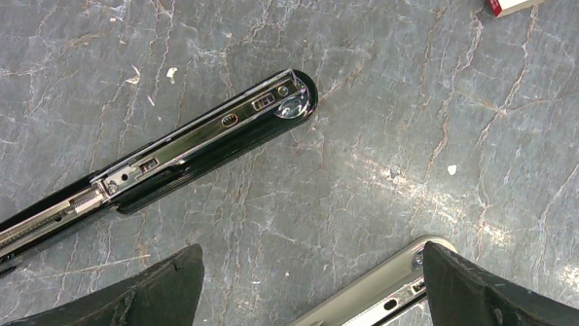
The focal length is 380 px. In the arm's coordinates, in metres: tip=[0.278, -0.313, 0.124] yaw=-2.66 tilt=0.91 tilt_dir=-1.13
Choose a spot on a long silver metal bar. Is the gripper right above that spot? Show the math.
Long silver metal bar: pixel (379, 297)
Where the gripper would land: (304, 240)
Gap right in the image ≈ 0.046 m
Gap up in the image ≈ -0.034 m
Image right, in the arm's axes = (cos(yaw), sin(yaw)) = (cos(-2.66), sin(-2.66)) = (-0.886, -0.463)
Image up, in the arm's axes = (-sin(yaw), cos(yaw)) = (0.463, -0.886)
Move = gap right × image right + gap up × image up = 0.046 × (-0.886, -0.463) + (-0.034) × (0.463, -0.886) = (-0.056, 0.009) m
Goal = tip + move = (0.278, -0.313) + (-0.056, 0.009) = (0.222, -0.304) m
Length of the move = √((-0.056)² + 0.009²) = 0.057 m
Lined up (within 0.02 m)? 0.057 ≥ 0.02, so no
